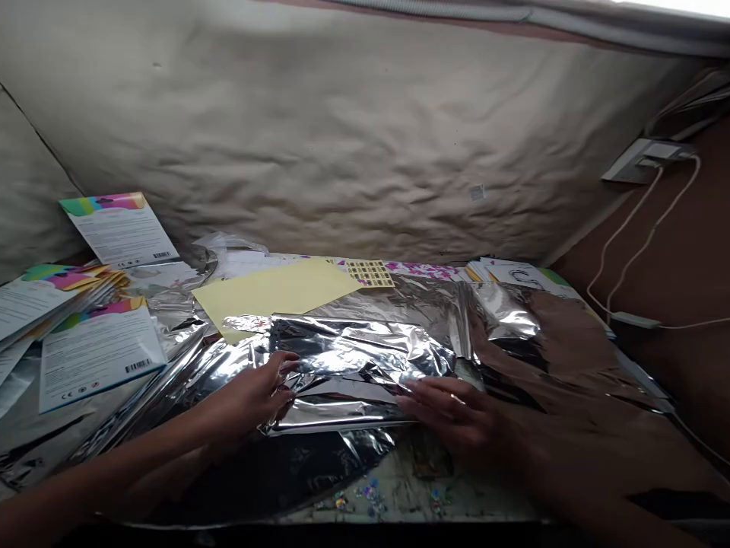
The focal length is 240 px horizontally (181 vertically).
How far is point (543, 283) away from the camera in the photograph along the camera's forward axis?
0.628 meters

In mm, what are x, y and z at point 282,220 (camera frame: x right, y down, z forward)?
(-201, -171, 561)

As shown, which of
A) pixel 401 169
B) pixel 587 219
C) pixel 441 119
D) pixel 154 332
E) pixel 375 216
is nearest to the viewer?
pixel 154 332

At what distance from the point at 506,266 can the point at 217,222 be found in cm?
76.4

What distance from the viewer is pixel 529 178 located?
1.702 feet

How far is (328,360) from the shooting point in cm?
39.6

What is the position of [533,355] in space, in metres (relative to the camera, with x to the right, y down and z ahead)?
(0.316, 0.203, 0.481)

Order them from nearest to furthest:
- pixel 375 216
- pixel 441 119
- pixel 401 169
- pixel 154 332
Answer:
1. pixel 154 332
2. pixel 441 119
3. pixel 401 169
4. pixel 375 216

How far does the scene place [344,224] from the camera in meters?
0.584

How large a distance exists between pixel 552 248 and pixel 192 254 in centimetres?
98.3

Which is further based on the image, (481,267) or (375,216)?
(481,267)

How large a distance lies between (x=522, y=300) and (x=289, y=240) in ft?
1.924

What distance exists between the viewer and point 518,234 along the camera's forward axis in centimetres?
65.7

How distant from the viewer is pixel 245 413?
25.2 centimetres

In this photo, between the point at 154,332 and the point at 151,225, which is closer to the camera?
the point at 154,332

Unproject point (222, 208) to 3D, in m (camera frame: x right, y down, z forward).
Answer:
(-0.334, -0.204, 0.529)

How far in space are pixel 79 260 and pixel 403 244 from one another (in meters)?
0.763

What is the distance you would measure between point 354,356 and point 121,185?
0.656 m

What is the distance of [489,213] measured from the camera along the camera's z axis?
22.84 inches

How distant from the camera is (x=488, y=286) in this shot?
61.3 cm

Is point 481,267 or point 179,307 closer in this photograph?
point 179,307

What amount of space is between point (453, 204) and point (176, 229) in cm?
66.7

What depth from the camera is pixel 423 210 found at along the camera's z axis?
0.562m
